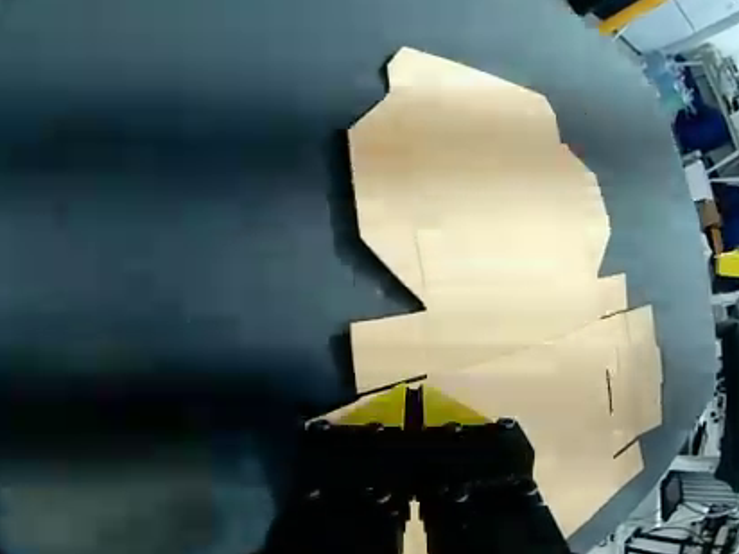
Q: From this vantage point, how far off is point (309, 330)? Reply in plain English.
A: The camera's distance to point (309, 330) comes out to 180 millimeters.
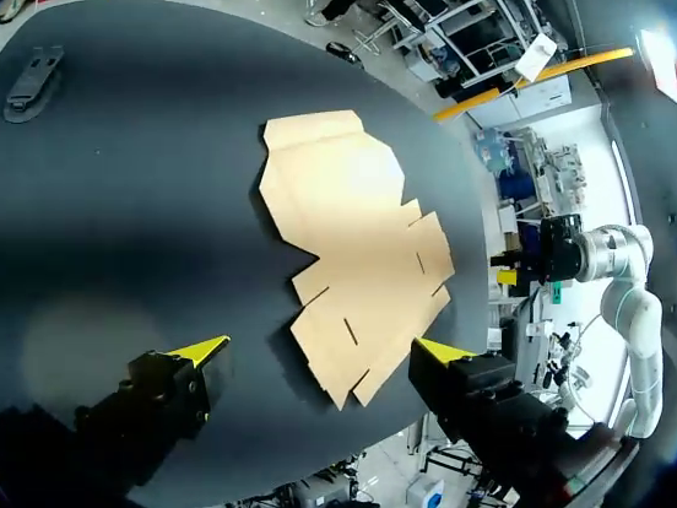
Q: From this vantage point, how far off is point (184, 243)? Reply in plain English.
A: The camera's distance to point (184, 243) comes out to 212 millimeters.
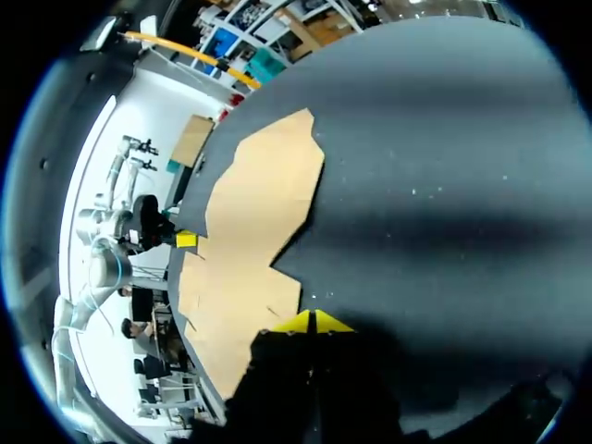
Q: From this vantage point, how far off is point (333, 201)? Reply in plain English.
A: The camera's distance to point (333, 201) comes out to 143 millimeters.
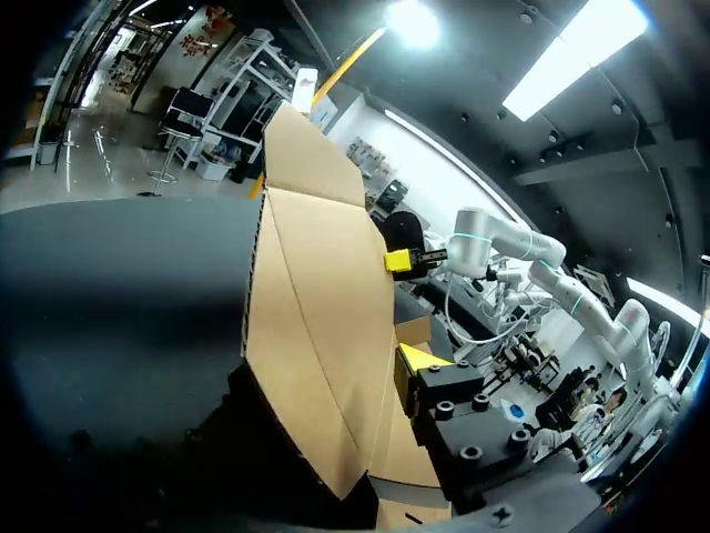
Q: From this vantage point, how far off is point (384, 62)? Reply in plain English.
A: The camera's distance to point (384, 62) comes out to 3173 millimeters.
